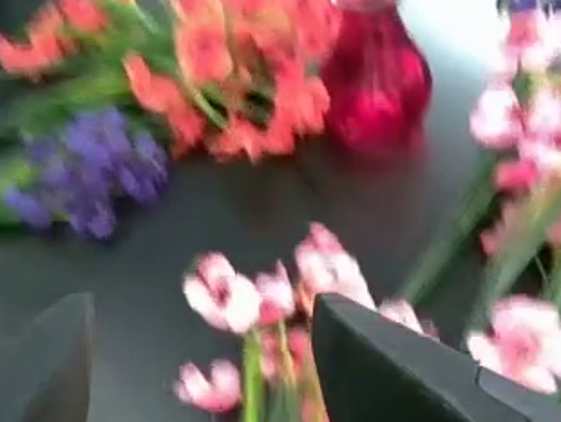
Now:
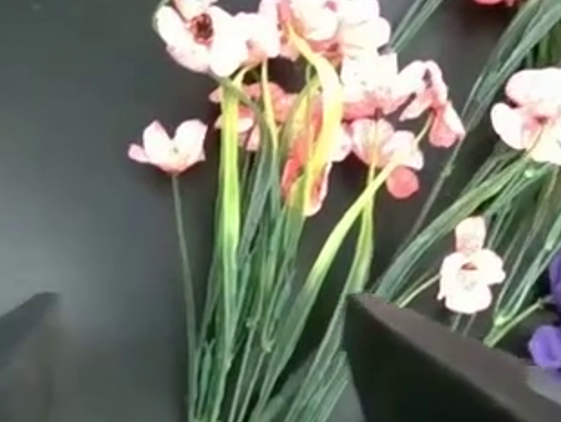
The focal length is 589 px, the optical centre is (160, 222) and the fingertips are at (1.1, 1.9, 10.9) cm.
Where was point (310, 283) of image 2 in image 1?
out of view
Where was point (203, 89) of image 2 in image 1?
[233, 344]
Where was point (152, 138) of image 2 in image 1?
[191, 380]
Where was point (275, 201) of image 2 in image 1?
out of view
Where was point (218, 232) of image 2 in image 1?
out of view
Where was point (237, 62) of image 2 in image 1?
[252, 318]
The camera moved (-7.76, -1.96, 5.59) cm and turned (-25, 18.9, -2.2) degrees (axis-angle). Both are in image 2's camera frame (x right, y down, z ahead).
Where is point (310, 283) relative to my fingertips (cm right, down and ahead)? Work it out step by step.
Match in image 1: out of view, so can't triangulate
Depth by eye ≈ 21.8 cm
Right of the camera = (x - centre x) · depth / focal length = (310 - 160) · 21.8 / 589 = 5.6 cm
Down from the camera = (y - centre y) · depth / focal length = (283 - 222) · 21.8 / 589 = 2.3 cm
From the fingertips = (right, down, depth) - fingertips = (5.6, 2.3, 21.8) - (1.1, 1.9, 10.9) = (4.5, 0.4, 10.9) cm
Would the fingertips close on that exact spot? no
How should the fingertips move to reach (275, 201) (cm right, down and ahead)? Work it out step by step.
Match in image 1: out of view, so can't triangulate
Depth by eye ≈ 22.6 cm
Right of the camera = (x - centre x) · depth / focal length = (275 - 160) · 22.6 / 589 = 4.4 cm
Down from the camera = (y - centre y) · depth / focal length = (201 - 222) · 22.6 / 589 = -0.8 cm
From the fingertips = (right, down, depth) - fingertips = (4.4, -0.8, 22.6) - (1.1, 1.9, 10.9) = (3.3, -2.7, 11.7) cm
Would the fingertips close on that exact spot? no
